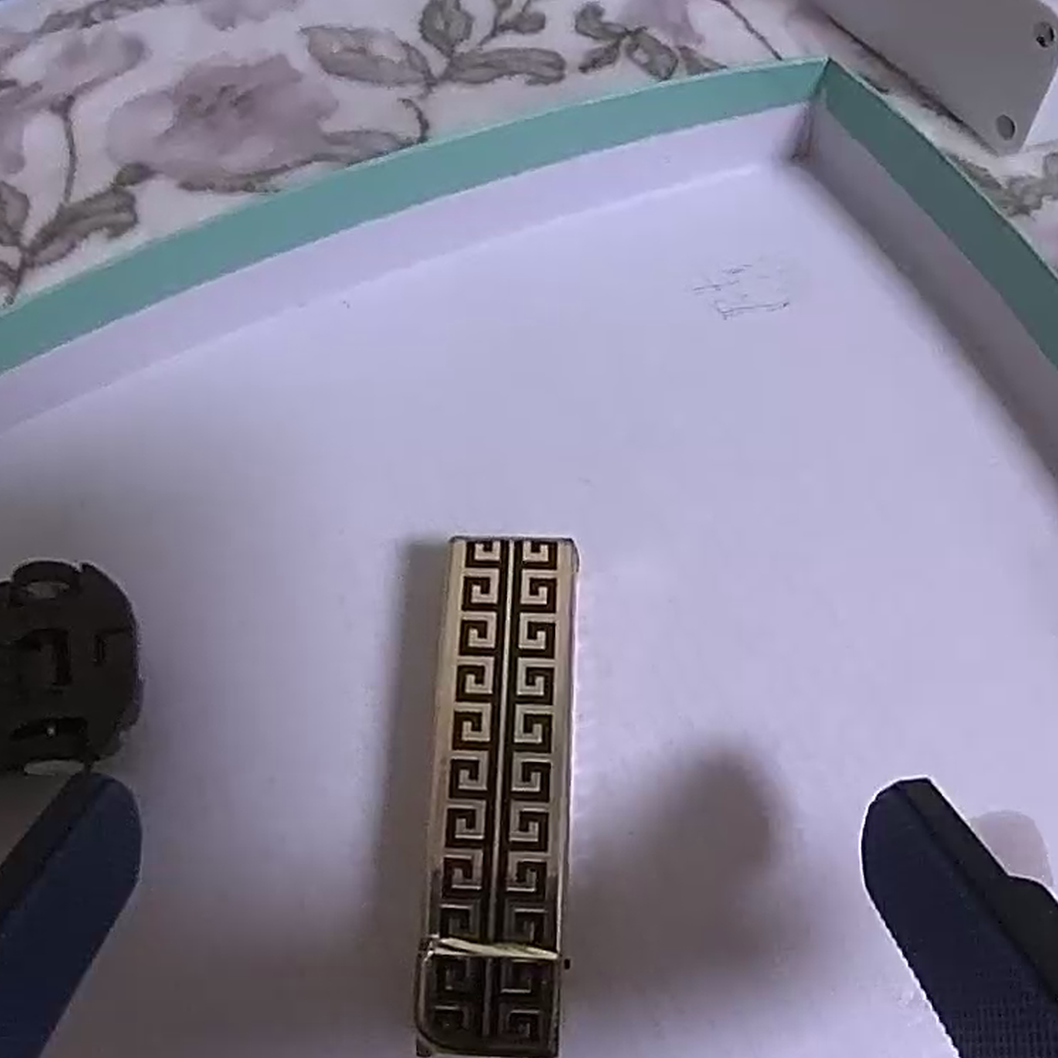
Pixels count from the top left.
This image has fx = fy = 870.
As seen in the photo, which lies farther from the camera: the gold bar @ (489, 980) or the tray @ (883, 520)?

The tray

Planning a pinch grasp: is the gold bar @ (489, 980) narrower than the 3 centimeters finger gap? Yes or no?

Yes

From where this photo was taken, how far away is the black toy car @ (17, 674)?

124 millimeters

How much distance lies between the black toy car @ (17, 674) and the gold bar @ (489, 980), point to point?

86 millimeters

